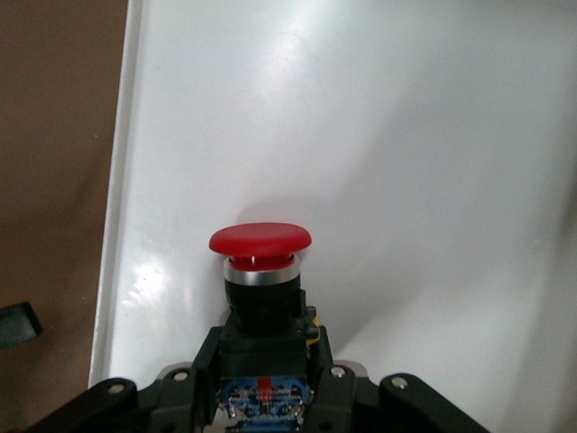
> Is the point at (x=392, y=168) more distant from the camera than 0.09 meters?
Yes
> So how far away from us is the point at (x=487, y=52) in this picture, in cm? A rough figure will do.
19 centimeters
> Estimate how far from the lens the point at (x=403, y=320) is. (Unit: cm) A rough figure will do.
21 centimeters
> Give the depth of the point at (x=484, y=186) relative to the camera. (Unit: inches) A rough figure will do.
8 inches
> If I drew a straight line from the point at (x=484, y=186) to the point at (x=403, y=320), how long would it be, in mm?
91 millimeters
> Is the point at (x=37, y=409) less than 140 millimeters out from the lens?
No
